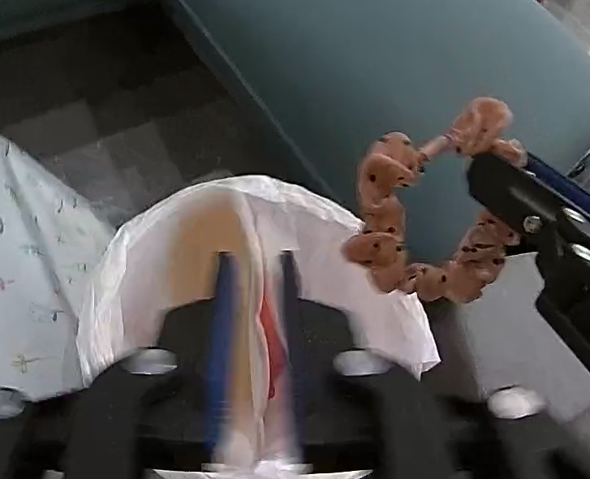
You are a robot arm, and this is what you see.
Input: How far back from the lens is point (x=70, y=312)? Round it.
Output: Close to 34 centimeters.
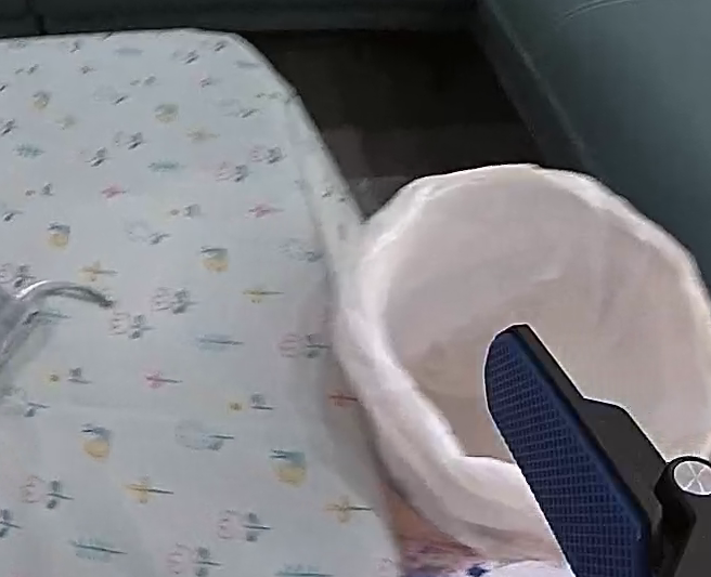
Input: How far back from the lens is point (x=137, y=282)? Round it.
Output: Close to 38 centimeters.
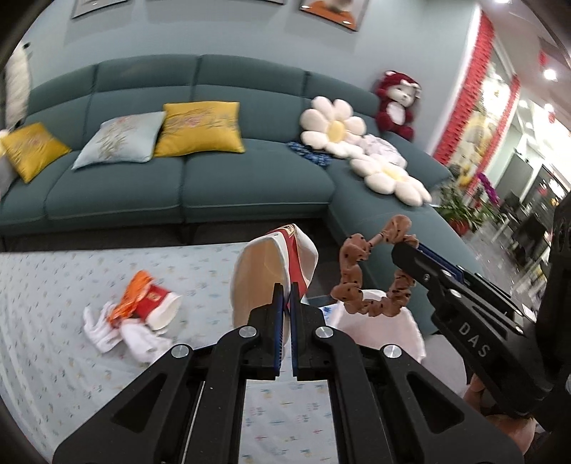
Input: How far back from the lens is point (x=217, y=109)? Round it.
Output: Close to 99 centimeters.
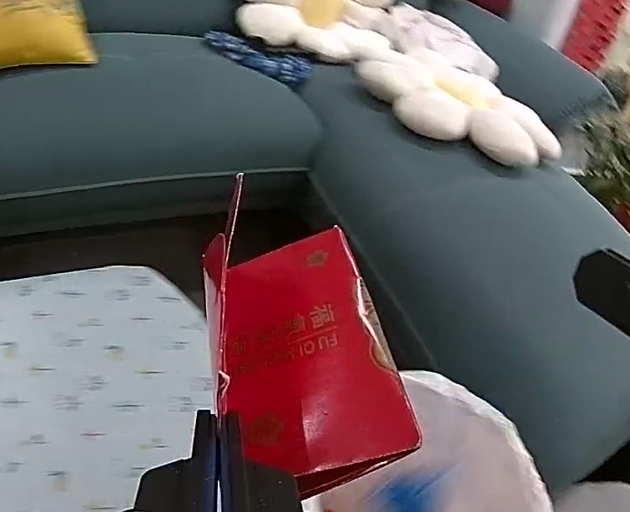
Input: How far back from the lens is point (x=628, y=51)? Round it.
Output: Close to 183 centimeters.
